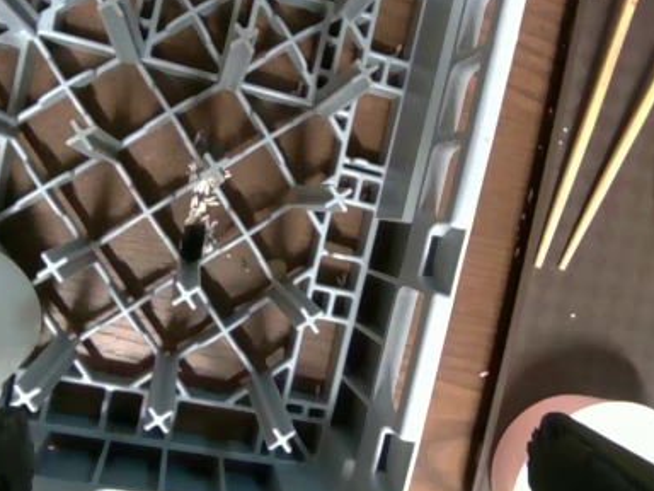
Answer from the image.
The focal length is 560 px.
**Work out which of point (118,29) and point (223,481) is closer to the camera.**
Point (118,29)

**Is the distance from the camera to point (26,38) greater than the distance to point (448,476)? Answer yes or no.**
No

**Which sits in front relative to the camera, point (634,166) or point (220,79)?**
Point (220,79)

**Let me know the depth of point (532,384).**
Around 36.6 cm

